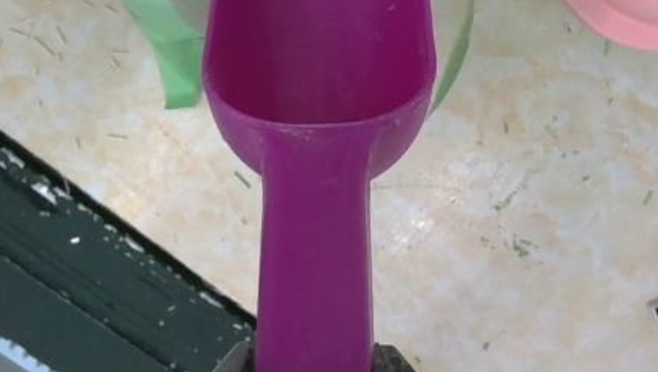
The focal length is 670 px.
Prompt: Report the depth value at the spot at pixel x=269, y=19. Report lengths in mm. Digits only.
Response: 167

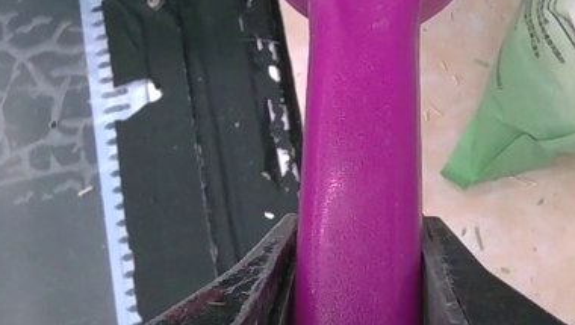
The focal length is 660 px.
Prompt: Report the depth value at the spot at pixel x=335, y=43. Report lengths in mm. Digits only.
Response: 130

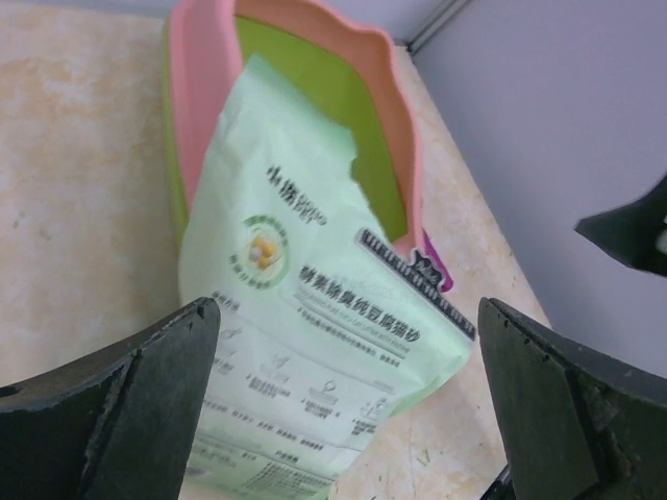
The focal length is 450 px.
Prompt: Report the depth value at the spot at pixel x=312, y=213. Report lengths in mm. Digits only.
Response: 340

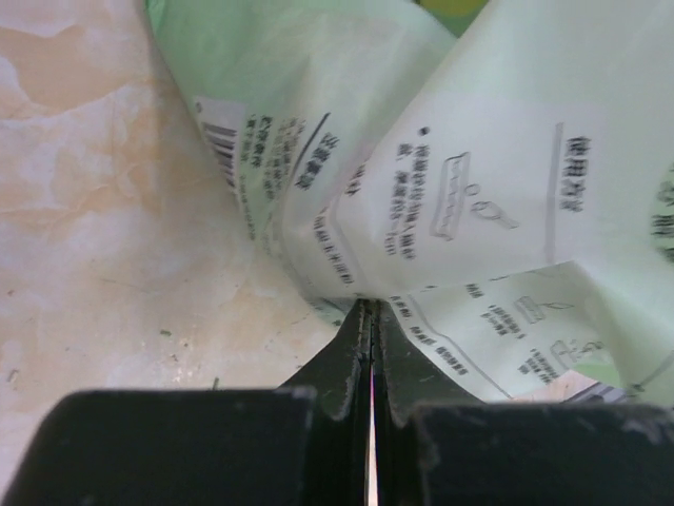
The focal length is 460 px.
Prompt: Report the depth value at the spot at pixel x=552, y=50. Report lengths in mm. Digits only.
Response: 124

